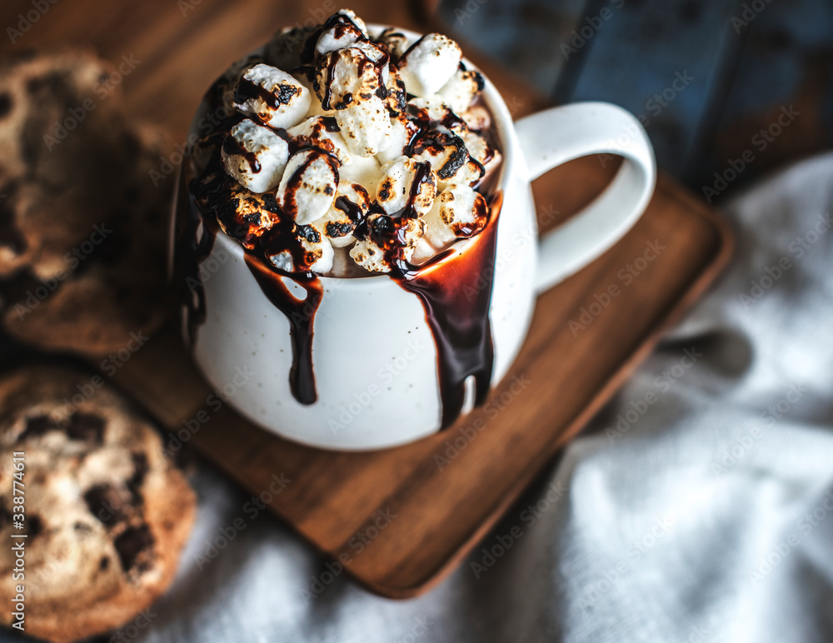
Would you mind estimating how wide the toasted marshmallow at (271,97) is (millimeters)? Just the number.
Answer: 17
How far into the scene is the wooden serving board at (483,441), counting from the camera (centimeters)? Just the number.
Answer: 37.1
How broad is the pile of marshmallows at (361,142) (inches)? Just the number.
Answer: 2.5
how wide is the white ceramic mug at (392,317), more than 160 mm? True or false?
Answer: false
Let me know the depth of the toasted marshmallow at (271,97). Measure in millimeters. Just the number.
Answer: 278
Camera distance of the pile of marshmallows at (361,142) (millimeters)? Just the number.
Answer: 278
